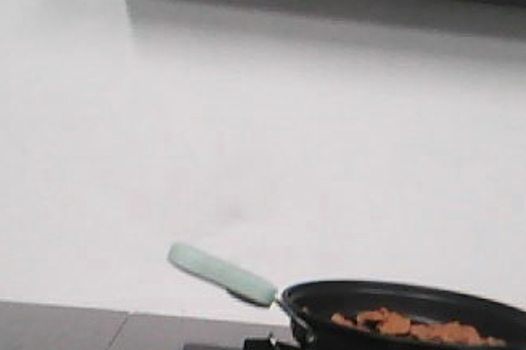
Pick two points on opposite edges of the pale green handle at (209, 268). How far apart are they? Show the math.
True size ≈ 6.5 cm
Edge pixels: (169, 248), (276, 301)
Size in pixels = √((276 − 169)² + (301 − 248)²) = 119 px
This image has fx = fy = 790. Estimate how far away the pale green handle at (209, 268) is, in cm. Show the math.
Distance = focal length × true size / size in pixels = 790 × 6.5 / 119 = 43.2 cm
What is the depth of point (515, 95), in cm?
72.0
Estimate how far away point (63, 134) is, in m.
0.709
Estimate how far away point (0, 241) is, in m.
0.730
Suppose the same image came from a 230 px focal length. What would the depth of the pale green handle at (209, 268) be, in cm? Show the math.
Distance = focal length × true size / size in pixels = 230 × 6.5 / 119 = 12.6 cm
